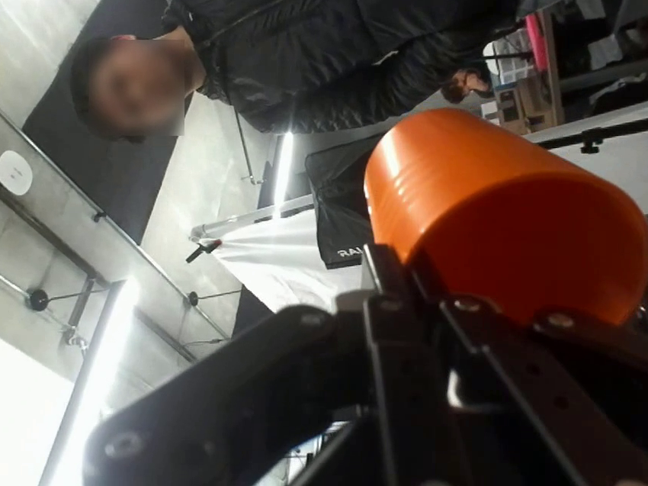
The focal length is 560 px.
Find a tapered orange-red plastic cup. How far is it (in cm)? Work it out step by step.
Location: (527, 233)
Edges: (370, 157), (642, 293)
Apparent span = sqrt((642 - 370)^2 + (293 - 157)^2) = 304 px
Physical span: about 9.8 cm
Depth = focal length * physical span / apparent span = 560 * 9.8 / 304 = 18.1 cm
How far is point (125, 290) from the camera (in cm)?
307.3
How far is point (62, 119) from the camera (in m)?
3.224
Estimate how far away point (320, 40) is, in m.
1.053
